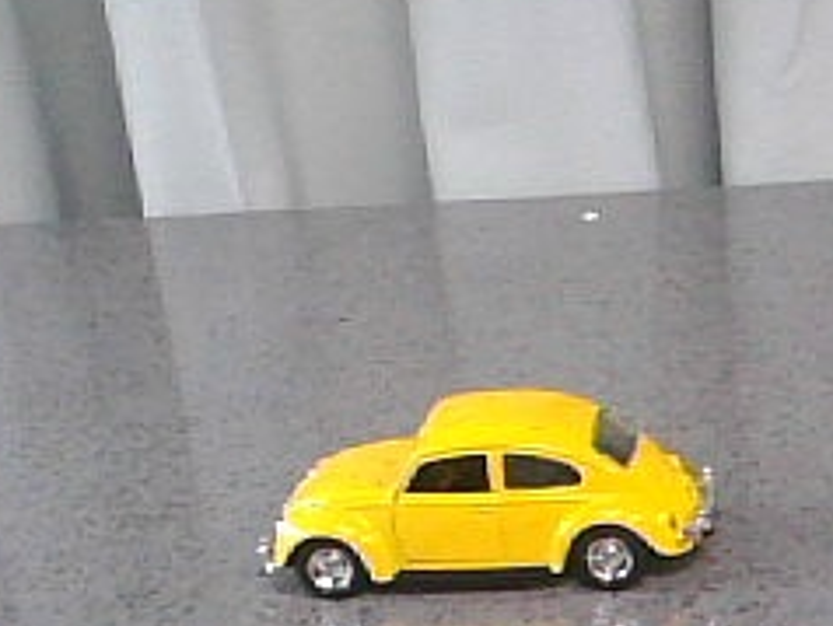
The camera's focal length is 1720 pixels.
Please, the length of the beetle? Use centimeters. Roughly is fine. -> ~10 cm
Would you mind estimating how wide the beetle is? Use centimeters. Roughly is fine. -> ~4 cm
